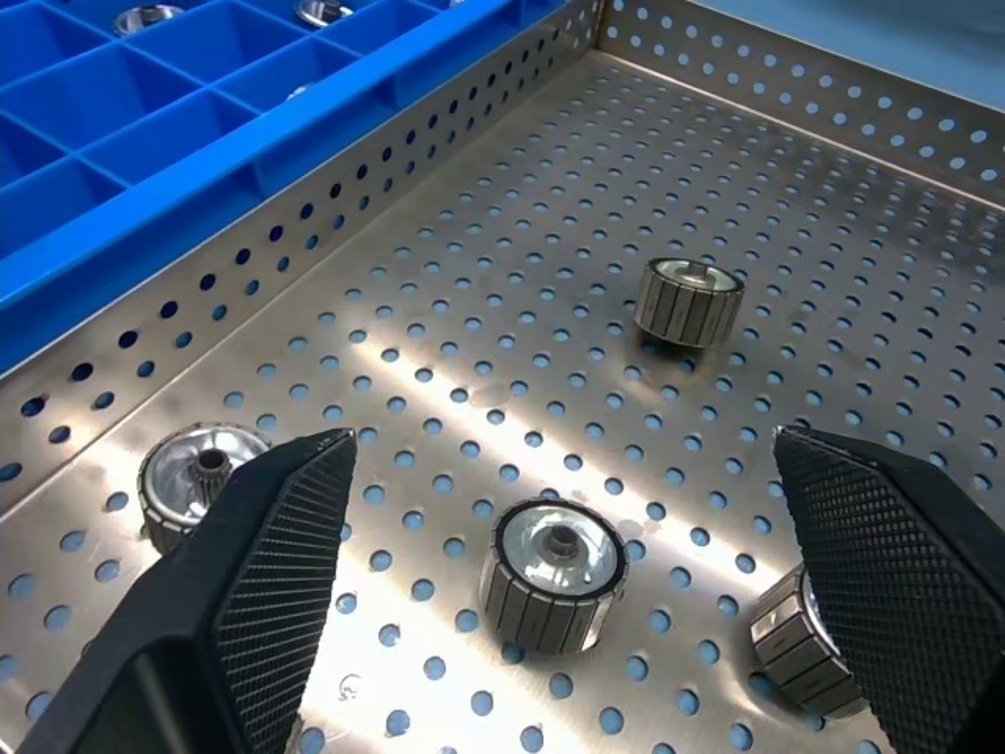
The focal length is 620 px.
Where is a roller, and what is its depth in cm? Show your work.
Location: (691, 303)
Endpoints: (642, 292), (735, 315)
Apparent size = √((735 - 642)² + (315 - 292)²) = 96 px
Real size ≈ 3.7 cm
Distance from the camera = focal length × real size / apparent size = 620 × 3.7 / 96 = 23.9 cm
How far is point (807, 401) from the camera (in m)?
0.251
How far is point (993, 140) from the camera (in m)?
0.334
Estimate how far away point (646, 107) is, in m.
0.380
